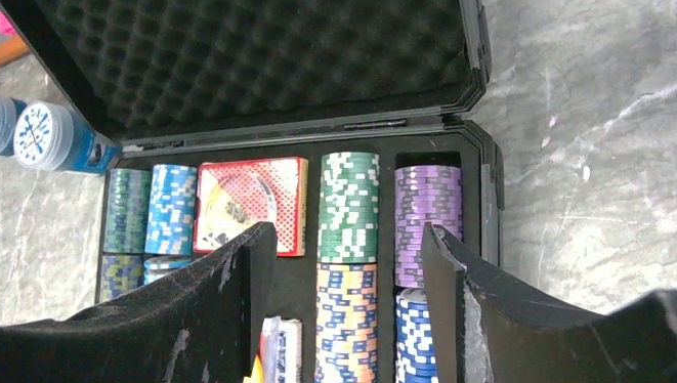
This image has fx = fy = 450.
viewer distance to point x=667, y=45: 251 mm.
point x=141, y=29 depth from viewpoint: 328 mm.
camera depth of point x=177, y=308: 79 mm.
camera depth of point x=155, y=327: 68 mm.
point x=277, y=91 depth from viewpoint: 314 mm.
